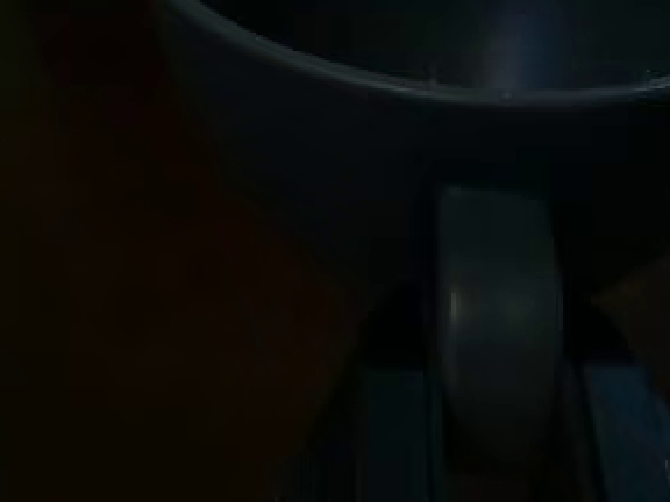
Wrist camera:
Work out how far the cup at pixel <496, 26> is from the spot at <517, 122>. (Unit: m)
(Use 'can't see it' if it's out of view.) 0.104 m
At which pixel can you see a can, and how far away, in m? (Use 'can't see it' if it's out of view.) can't see it
The spot at <357, 159> is how far from the camera in m? 0.101 m
Please report the distance between the lens and the spot at <473, 368>. (Unit: m) 0.085 m
